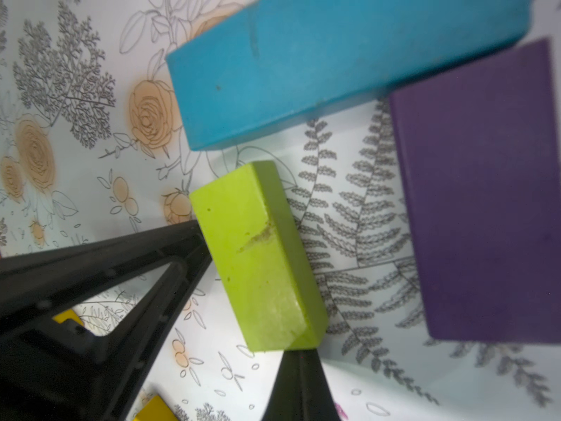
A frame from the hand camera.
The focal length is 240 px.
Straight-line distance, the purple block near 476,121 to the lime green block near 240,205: 2.5 inches.
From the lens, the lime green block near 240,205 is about 2.9 inches away.
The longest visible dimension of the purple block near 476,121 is 2.3 inches.
